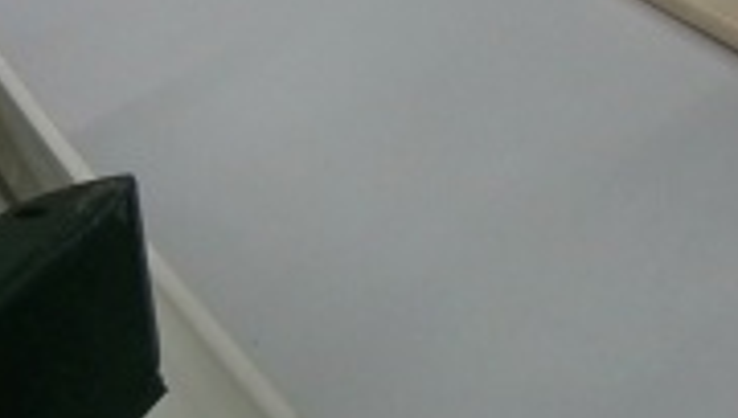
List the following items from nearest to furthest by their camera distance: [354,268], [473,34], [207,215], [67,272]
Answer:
1. [67,272]
2. [354,268]
3. [207,215]
4. [473,34]

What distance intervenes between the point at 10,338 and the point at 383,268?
175 mm

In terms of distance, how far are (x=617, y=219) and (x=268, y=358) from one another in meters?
0.102

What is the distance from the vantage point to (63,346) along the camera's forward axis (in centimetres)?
8.3

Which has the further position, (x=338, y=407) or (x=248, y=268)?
(x=248, y=268)

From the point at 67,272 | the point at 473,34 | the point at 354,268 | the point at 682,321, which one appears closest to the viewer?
the point at 67,272

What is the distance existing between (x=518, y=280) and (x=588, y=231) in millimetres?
26

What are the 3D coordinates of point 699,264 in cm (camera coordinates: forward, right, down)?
(23.2, 9.0, 1.5)

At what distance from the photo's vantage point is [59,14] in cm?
35.6

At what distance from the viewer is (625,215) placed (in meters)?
0.247

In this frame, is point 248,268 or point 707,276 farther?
point 248,268

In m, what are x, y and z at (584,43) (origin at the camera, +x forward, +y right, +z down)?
(0.300, 0.075, -0.058)

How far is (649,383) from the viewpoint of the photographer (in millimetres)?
212

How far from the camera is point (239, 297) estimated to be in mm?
249

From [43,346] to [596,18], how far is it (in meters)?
0.265

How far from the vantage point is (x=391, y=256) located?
25.1 centimetres

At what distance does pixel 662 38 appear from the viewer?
297 mm

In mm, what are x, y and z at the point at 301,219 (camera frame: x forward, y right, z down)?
(265, -18, 3)

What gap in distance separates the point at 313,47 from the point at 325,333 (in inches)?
4.84

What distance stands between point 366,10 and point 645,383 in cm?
18.0

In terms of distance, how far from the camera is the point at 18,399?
0.254ft

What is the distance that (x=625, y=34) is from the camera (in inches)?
11.82

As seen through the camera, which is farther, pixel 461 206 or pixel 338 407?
pixel 461 206
